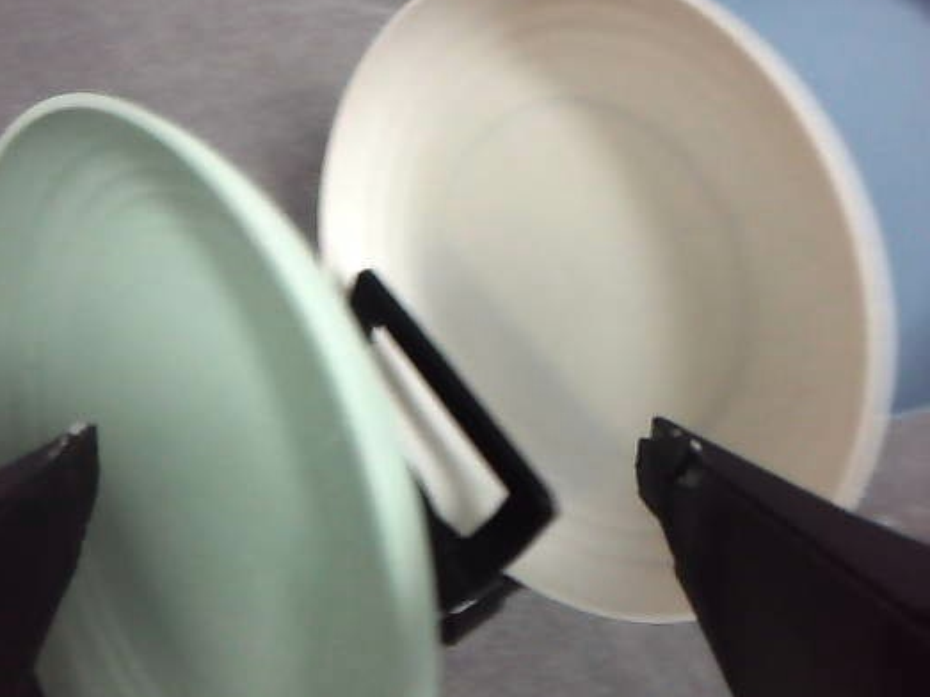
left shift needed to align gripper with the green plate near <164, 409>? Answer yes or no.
Yes.

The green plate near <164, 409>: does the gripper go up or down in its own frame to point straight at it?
Down.

